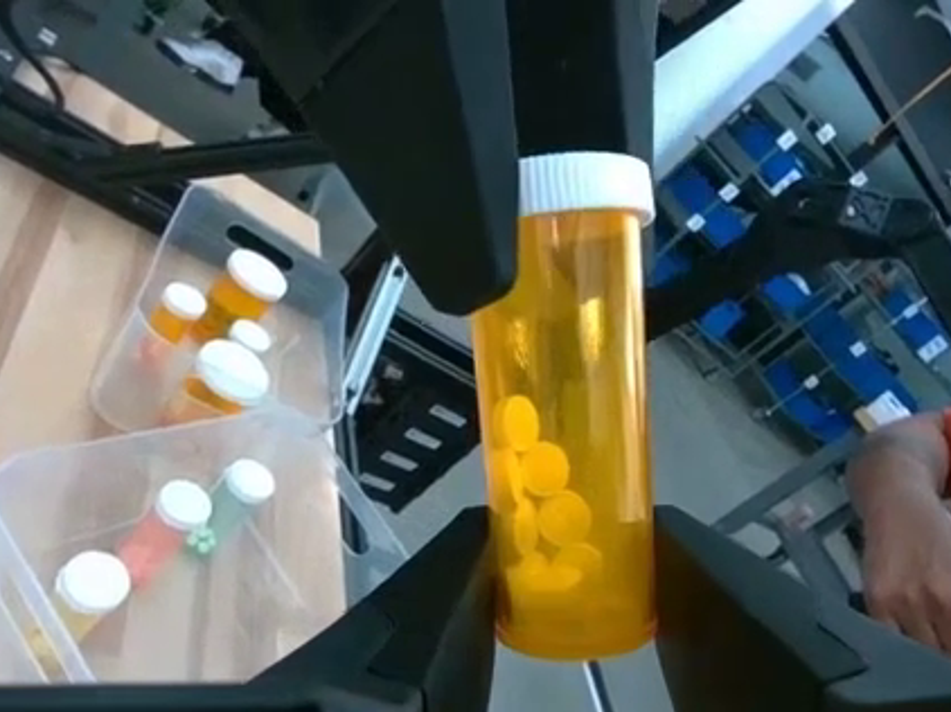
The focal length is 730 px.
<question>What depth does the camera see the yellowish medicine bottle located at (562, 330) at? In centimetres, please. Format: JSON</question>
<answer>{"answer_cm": 9.6}</answer>
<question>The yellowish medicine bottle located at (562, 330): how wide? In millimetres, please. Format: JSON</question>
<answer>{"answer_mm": 22}</answer>
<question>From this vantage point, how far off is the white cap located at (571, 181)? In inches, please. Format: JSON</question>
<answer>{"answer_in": 3.6}</answer>
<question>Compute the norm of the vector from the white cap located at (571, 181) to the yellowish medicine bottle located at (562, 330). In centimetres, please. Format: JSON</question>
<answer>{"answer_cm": 1.9}</answer>
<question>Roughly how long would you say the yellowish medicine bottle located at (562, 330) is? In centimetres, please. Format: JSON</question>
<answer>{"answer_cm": 6.6}</answer>
